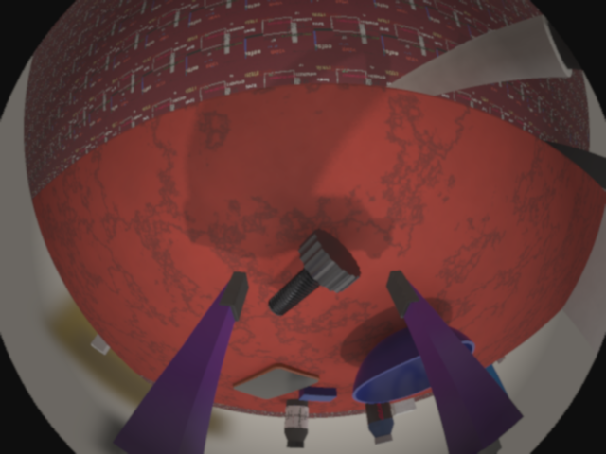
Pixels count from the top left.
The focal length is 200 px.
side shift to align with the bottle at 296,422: Left 2.0 centimeters
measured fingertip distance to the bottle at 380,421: 31.5 centimeters
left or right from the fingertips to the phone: Left
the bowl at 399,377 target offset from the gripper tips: Right 11.5 centimeters, down 18.0 centimeters and back 0.2 centimeters
